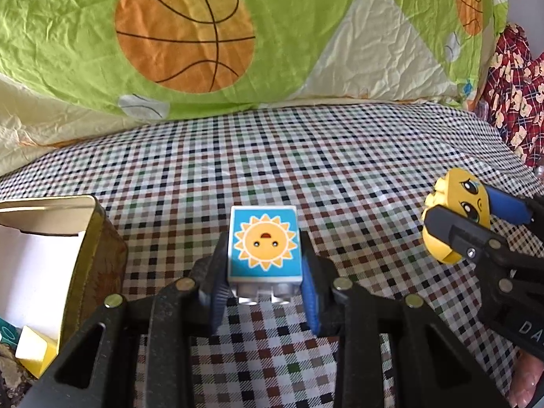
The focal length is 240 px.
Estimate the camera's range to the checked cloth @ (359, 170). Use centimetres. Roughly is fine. 24 cm.
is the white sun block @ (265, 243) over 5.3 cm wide Nope.
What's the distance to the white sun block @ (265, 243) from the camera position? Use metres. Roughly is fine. 0.10 m.
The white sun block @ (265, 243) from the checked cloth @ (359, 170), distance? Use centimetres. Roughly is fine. 17 cm.
